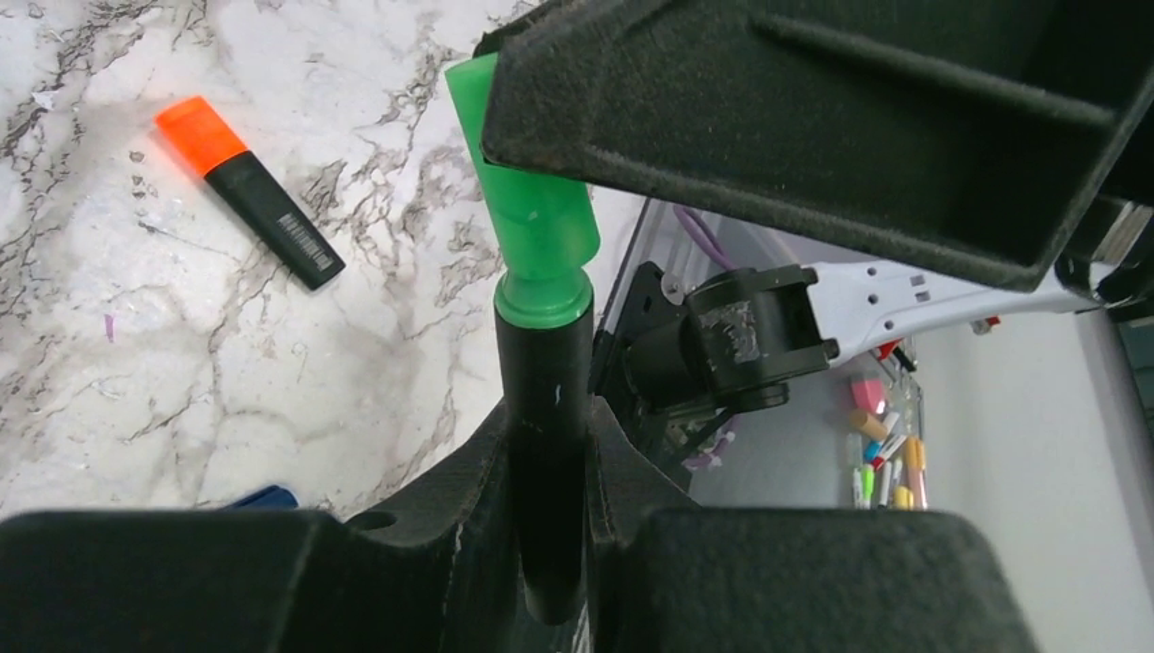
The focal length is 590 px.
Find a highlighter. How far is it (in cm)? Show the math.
Pixel: (210, 146)
Endpoints: (231, 208), (270, 174)
Size in the image = sqrt((270 - 231)**2 + (208 - 174)**2) = 52 px
Physical size ~ 2.5 cm
Distance from the camera = focal length * physical size / size in the image = 590 * 2.5 / 52 = 28.4 cm
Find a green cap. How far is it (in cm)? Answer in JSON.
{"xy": [539, 203], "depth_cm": 7.7}
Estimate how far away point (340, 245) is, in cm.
32.9
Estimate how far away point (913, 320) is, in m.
0.350
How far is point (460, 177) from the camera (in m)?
0.403
